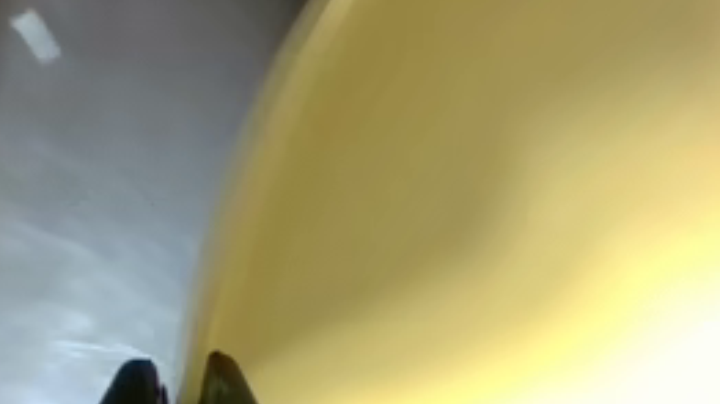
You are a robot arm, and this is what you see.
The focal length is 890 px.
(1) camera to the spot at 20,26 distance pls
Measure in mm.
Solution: 188 mm from the camera.
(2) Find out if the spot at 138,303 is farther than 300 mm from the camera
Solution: no
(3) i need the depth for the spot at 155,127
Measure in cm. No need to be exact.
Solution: Somewhere near 19 cm.
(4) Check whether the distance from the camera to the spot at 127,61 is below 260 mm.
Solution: yes
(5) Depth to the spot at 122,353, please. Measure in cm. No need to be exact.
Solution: It's roughly 20 cm from the lens.
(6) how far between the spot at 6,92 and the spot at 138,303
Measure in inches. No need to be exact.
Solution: Looks like 2 in.
